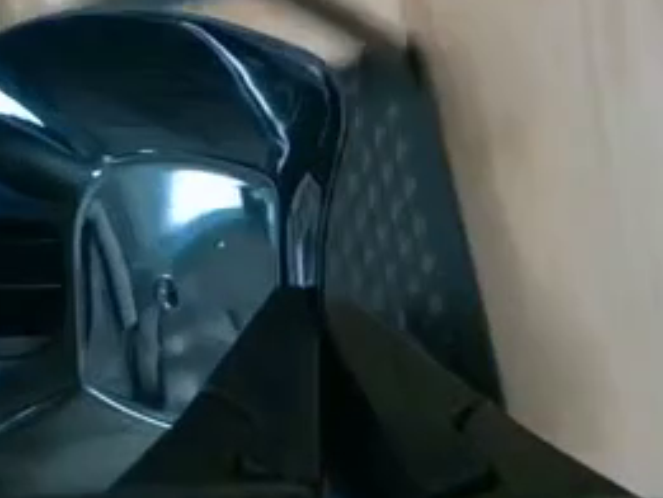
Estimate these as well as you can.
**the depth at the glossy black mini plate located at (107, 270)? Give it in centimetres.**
13.3 centimetres

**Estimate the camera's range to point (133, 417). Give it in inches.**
5.3 inches

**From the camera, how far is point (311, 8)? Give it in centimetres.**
24.0 centimetres

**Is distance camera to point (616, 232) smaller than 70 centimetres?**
yes

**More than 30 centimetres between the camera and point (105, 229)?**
no

